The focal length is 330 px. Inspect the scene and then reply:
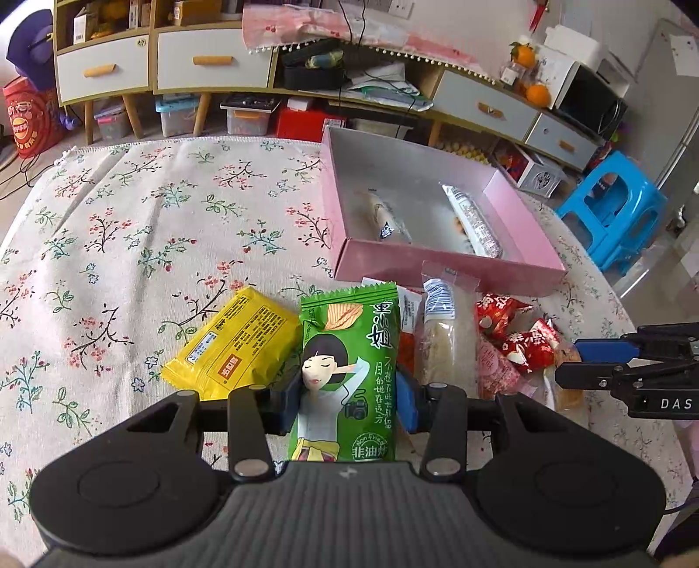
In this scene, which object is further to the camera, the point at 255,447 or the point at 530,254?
the point at 530,254

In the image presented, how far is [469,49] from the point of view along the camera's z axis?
922mm

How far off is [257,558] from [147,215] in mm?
295

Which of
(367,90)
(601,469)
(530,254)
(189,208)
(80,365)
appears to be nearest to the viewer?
(601,469)

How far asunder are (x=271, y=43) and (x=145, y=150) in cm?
68.2

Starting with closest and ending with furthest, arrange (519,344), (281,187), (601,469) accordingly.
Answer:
(601,469) → (519,344) → (281,187)

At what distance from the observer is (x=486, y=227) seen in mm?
314

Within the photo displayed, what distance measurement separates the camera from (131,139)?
86.2 cm

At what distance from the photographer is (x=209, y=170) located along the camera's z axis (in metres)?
0.31

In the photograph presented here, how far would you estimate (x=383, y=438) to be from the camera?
0.12 m

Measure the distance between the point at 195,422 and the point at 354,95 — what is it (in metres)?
1.06

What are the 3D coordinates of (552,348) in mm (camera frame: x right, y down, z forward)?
(170, 43, 227)

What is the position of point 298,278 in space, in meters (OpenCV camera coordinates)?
(-0.037, -0.014, 0.250)

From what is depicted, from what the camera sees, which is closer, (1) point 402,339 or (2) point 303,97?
(1) point 402,339

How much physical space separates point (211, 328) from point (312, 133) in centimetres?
98.8

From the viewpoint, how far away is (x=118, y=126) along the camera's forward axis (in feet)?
2.67

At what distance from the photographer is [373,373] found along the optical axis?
0.440ft

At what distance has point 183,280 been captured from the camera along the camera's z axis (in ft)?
0.73

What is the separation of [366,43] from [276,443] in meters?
1.04

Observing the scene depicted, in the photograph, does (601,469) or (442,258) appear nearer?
(601,469)

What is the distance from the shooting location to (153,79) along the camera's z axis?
2.304 ft

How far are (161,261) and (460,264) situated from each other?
24.2 cm

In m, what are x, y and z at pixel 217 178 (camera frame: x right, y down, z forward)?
(-0.134, -0.123, 0.304)
